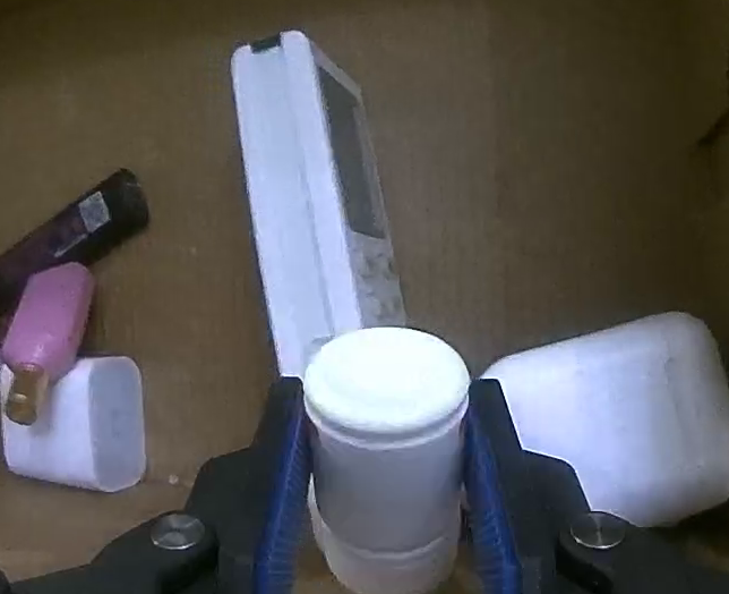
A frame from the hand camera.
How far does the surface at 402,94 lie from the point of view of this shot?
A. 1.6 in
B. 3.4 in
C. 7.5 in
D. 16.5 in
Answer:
C
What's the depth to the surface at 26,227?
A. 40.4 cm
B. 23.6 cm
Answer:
B
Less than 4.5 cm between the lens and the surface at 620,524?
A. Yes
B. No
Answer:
B
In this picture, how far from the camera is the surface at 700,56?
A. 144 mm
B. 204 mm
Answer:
A
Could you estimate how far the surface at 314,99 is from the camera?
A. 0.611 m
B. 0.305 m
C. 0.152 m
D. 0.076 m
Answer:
C
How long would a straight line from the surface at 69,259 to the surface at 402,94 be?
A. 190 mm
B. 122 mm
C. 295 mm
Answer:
B
